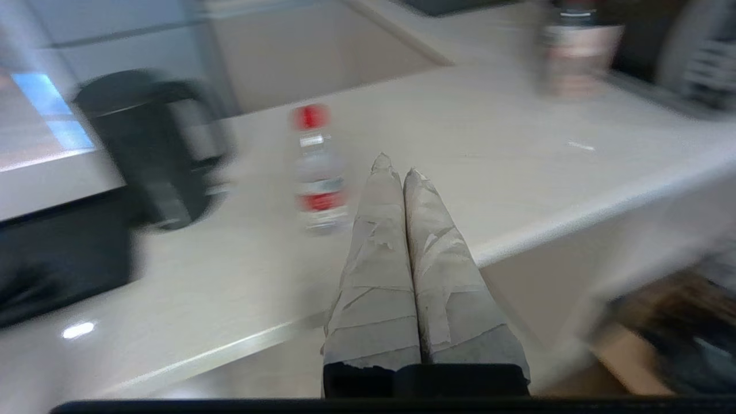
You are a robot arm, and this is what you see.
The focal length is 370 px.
point <195, 196> vs point <171, 344> nearer camera: Point <171, 344>.
point <195, 196> to point <321, 226> straight line: 8.4 inches.
point <242, 278> depth (from camera): 20.3 inches.
point <190, 264> or point <37, 202> farther away: Point <37, 202>.
point <473, 131> depth value: 30.0 inches.
point <321, 226> camera range: 22.6 inches.
